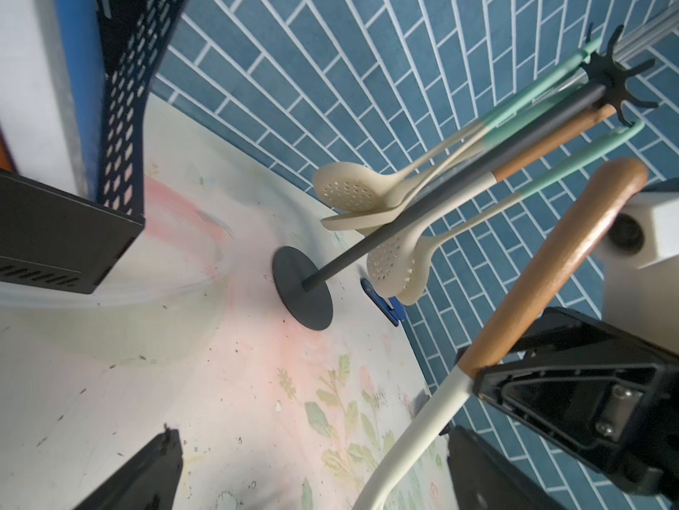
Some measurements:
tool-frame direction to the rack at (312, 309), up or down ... down
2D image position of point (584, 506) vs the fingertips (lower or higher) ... lower
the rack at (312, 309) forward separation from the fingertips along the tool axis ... 12.3 in
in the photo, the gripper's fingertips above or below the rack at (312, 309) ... below
